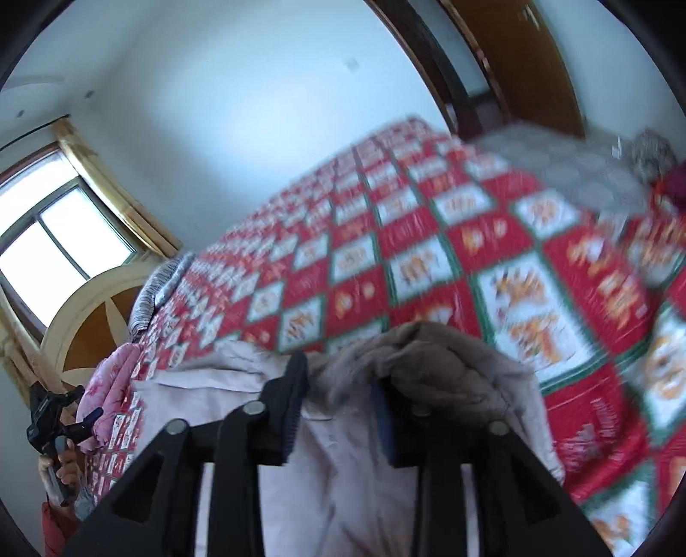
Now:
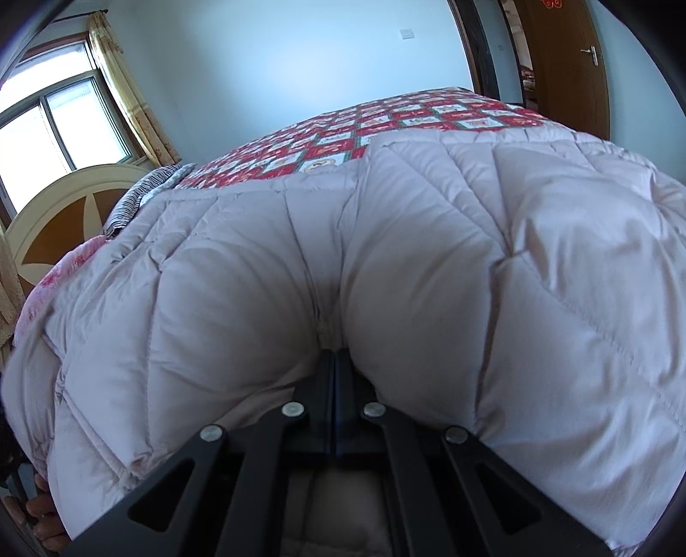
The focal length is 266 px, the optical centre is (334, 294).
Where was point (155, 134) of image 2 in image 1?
[152, 227]
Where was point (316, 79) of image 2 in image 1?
[283, 136]
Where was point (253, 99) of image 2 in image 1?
[232, 171]
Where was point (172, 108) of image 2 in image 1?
[161, 195]
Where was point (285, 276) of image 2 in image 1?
hidden
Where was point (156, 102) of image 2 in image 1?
[145, 193]
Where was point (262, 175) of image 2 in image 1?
[233, 303]
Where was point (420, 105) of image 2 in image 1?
[361, 174]
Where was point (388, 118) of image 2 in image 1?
[329, 206]
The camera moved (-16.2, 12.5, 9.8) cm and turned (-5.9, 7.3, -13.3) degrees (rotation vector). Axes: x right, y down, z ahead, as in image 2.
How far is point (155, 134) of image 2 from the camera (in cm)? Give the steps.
In image 1: (152, 227)
Lens distortion: too large to triangulate
Depth by eye: about 127.0 cm
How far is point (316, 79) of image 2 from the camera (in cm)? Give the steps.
In image 1: (283, 136)
Lens distortion: too large to triangulate
Depth by eye: about 148.4 cm
